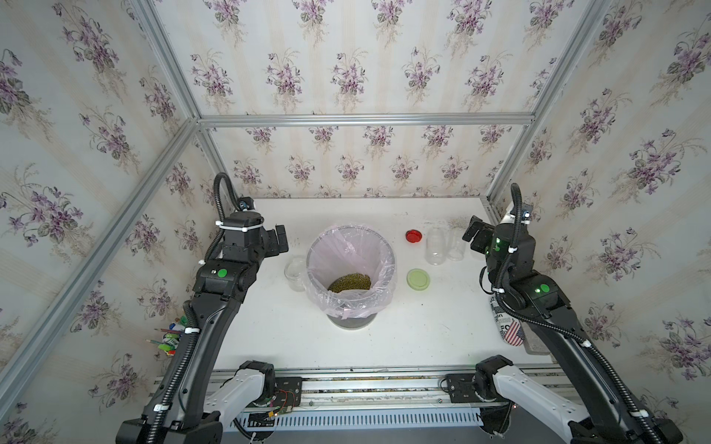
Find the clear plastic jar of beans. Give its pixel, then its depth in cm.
(437, 236), 107.5 cm
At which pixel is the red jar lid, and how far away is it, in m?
(412, 236), 1.094 m
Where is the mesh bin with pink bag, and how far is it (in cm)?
(350, 273), 95.4 cm
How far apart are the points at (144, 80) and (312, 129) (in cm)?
50.4
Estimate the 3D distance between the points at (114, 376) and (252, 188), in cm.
78.9
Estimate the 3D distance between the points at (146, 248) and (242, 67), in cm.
61.3
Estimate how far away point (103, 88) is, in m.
0.623
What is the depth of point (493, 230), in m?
0.611
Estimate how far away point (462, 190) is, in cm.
127.1
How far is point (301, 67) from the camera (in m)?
0.865
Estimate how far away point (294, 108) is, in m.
0.964
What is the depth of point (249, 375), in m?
0.613
